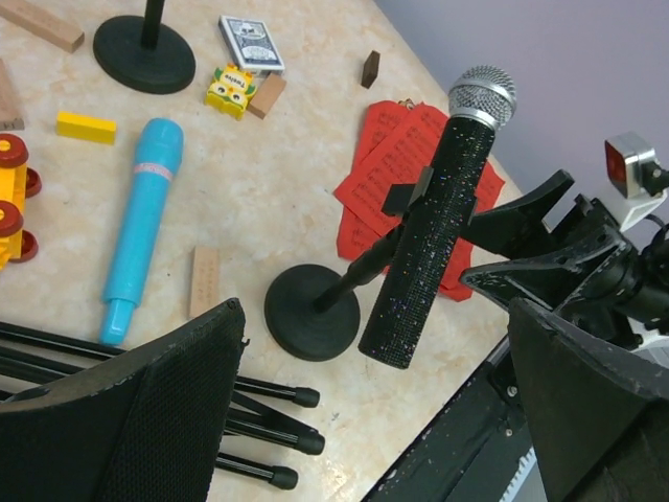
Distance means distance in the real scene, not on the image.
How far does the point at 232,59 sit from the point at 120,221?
0.287 meters

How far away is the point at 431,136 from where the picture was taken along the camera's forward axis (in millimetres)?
716

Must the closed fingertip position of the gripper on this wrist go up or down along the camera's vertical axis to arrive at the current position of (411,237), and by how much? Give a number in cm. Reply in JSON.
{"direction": "up", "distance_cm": 2.9}

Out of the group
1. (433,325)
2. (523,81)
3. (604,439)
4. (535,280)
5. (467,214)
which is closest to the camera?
(604,439)

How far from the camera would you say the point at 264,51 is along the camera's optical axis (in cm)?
63.4

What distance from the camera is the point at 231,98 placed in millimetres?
571

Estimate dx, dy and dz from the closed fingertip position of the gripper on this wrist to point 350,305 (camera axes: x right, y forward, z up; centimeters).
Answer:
(0.5, 37.2, -4.4)

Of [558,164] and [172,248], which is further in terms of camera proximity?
[558,164]

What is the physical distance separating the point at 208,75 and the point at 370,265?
1.221ft

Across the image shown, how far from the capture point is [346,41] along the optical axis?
0.761 m

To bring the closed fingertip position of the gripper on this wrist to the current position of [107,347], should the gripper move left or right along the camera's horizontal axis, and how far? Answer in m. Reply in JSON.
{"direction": "left", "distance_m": 0.203}

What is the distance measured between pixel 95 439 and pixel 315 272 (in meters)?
0.443

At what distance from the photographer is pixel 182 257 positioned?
475 mm

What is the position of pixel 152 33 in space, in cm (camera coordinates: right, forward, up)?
(-20.7, 53.2, 24.7)

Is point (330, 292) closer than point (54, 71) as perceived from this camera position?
Yes

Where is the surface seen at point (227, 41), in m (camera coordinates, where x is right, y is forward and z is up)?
(-0.146, 0.632, 0.287)

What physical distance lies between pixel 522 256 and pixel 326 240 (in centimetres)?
23.5

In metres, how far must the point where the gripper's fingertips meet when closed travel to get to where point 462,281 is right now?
0.233

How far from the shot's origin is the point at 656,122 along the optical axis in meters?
0.655

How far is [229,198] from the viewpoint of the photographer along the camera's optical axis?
1.736 ft

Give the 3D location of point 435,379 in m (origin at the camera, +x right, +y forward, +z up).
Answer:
(0.123, 0.541, -0.156)

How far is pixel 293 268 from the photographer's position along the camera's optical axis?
0.507 metres

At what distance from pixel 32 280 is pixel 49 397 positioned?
15.61 inches

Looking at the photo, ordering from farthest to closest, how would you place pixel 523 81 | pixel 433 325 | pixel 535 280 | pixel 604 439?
pixel 523 81, pixel 433 325, pixel 535 280, pixel 604 439

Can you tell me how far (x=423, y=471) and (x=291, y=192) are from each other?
1.170ft

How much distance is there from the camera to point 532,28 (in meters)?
0.732
